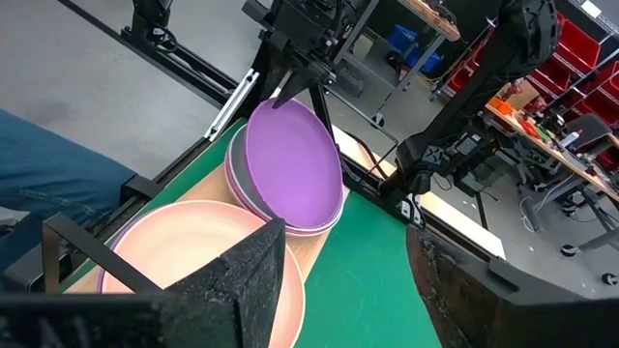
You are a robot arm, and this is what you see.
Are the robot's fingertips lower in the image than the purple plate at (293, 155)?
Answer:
Yes
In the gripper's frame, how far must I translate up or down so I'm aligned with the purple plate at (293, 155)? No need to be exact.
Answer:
9 cm down
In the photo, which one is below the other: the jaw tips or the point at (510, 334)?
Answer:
The point at (510, 334)
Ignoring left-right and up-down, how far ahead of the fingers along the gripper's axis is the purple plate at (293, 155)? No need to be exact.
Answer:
38 cm
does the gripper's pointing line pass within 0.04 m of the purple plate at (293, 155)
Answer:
No
